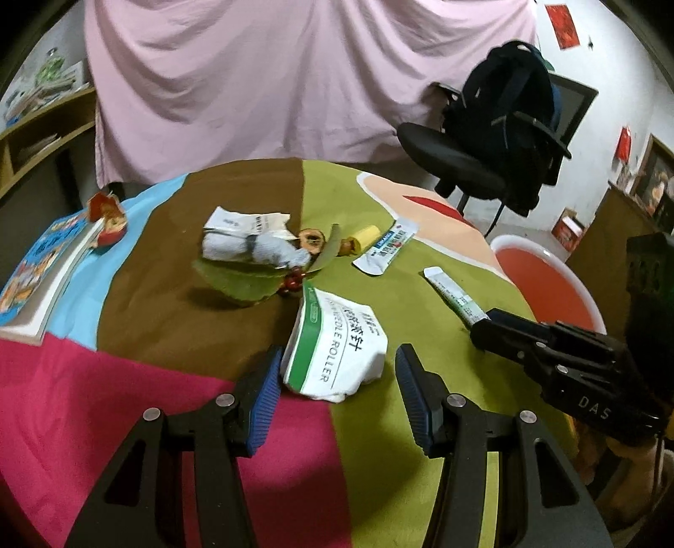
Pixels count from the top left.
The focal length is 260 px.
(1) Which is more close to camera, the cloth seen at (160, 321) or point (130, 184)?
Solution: The cloth seen at (160, 321), it seems.
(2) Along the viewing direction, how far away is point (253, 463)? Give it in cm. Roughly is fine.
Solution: It's about 9 cm away.
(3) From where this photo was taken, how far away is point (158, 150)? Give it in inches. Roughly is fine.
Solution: It's about 27 in away.
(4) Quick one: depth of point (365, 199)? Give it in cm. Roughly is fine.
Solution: Approximately 25 cm.
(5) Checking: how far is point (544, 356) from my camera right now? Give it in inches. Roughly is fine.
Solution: About 4 in from the camera.
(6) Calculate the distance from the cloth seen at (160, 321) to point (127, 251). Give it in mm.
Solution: Close to 92 mm.
